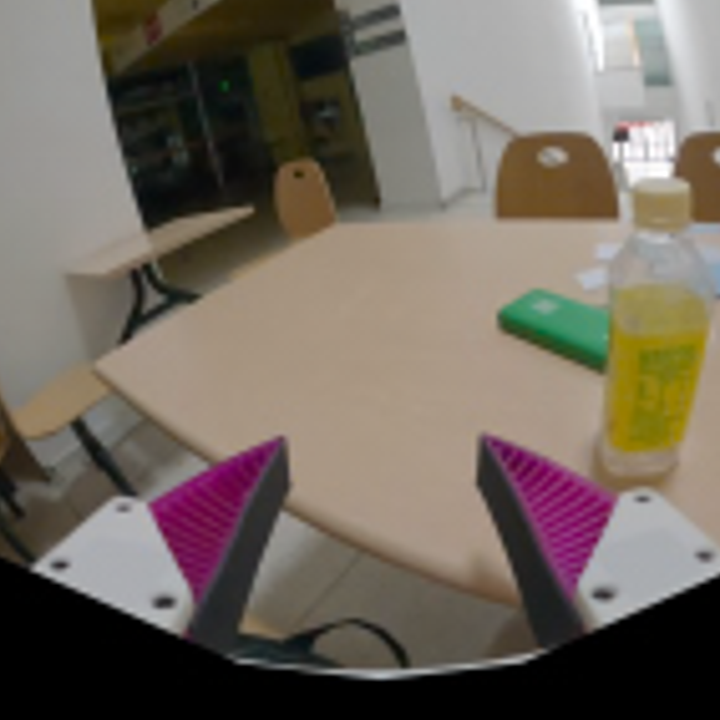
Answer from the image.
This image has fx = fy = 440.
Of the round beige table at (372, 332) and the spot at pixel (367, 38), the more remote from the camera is the spot at pixel (367, 38).
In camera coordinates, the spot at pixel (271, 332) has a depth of 54.3 centimetres.
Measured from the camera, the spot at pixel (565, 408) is 30.8 centimetres away.
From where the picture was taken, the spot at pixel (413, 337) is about 45.3 centimetres away.
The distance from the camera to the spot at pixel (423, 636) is 85.8 centimetres.
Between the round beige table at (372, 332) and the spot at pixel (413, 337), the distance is 5.2 centimetres.
